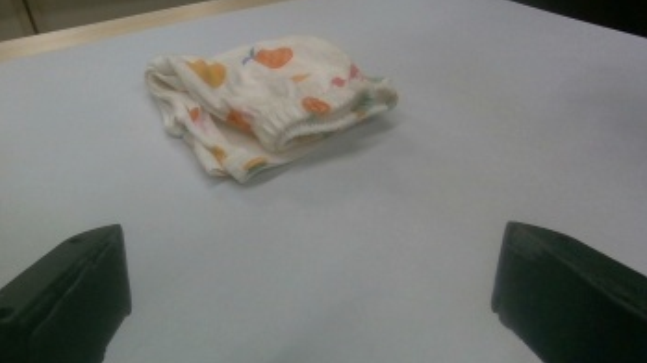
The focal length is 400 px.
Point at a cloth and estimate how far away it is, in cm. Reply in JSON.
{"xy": [254, 102], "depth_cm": 23.8}
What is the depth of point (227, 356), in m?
0.157
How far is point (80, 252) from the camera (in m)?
0.077
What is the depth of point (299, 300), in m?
0.176
